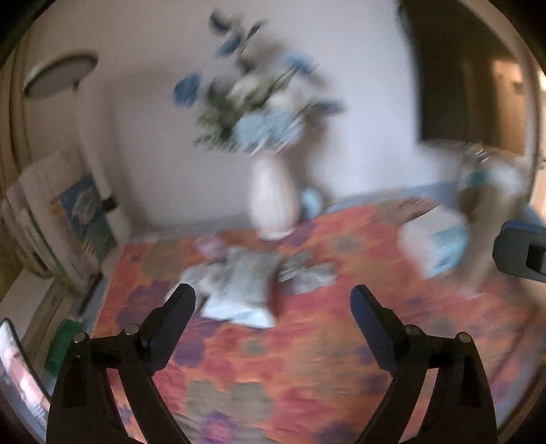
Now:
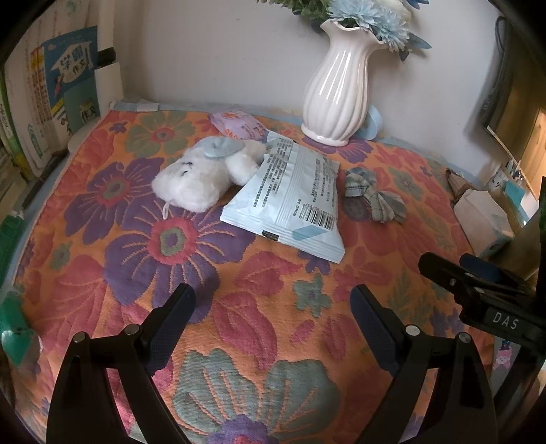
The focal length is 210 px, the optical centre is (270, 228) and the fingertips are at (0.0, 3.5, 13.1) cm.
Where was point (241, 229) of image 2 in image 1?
[213, 319]
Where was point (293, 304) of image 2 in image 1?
[244, 354]
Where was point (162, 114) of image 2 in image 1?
[162, 245]
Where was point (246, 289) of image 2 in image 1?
[217, 349]
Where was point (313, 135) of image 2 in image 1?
[267, 234]
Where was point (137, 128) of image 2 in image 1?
[148, 257]
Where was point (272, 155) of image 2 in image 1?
[226, 271]
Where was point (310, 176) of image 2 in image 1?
[246, 281]
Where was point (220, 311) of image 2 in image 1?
[204, 361]
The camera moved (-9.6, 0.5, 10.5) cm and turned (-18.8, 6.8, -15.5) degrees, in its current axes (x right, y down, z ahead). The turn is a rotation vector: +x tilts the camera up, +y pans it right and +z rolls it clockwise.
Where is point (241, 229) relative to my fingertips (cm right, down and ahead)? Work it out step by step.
In image 1: (213, 319)
Lens distortion: too large to triangulate
Estimated depth ~ 15.1 cm
Right of the camera = (x - centre x) * depth / focal length = (241 - 270) * 15.1 / 210 = -2.1 cm
Down from the camera = (y - centre y) * depth / focal length = (229 - 228) * 15.1 / 210 = 0.1 cm
Offset = (right, down, depth) - fingertips = (-2.1, 0.1, 15.1) - (0.0, 3.5, 13.1) = (-2.1, -3.4, 2.0) cm
Is that point where the fingertips would close? no
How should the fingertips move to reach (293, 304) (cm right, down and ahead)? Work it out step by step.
In image 1: (244, 354)
Lens distortion: too large to triangulate
Estimated depth ~ 12.3 cm
Right of the camera ~ 1.4 cm
Down from the camera ~ 4.7 cm
Offset = (right, down, depth) - fingertips = (1.4, 4.7, 12.3) - (0.0, 3.5, 13.1) = (1.4, 1.2, -0.8) cm
Is that point where the fingertips would close? yes
